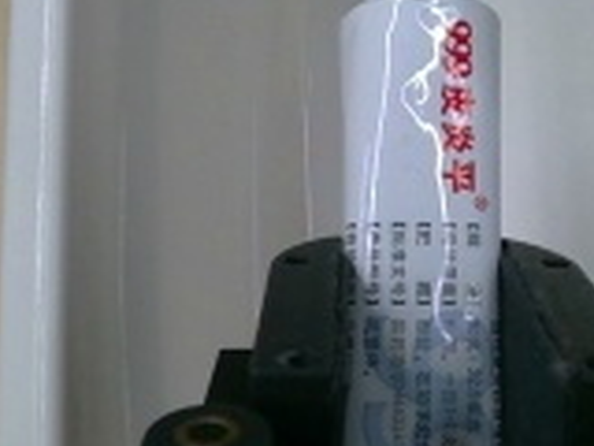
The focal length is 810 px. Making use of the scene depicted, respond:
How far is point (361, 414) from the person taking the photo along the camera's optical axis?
80 millimetres

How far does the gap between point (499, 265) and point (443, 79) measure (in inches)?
0.81

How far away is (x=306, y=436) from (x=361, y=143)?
0.033 m

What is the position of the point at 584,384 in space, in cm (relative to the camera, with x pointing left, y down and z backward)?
(-2.3, 1.3, -6.3)

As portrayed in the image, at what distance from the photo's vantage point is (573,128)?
0.702ft

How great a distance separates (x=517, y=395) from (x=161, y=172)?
0.081m

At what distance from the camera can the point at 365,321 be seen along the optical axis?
0.082 meters

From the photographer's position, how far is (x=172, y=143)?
14.4 cm

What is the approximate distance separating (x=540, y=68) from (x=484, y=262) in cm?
15.2

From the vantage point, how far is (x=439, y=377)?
3.11 inches

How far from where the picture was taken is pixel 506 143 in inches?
8.49

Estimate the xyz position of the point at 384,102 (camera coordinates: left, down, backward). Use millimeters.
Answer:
(-9, -13, -85)

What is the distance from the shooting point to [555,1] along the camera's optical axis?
8.82 inches

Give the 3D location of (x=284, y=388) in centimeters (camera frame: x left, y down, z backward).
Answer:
(0.1, 1.4, -6.6)

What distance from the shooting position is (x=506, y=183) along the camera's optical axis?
21.3cm

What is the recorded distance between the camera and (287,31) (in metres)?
0.223
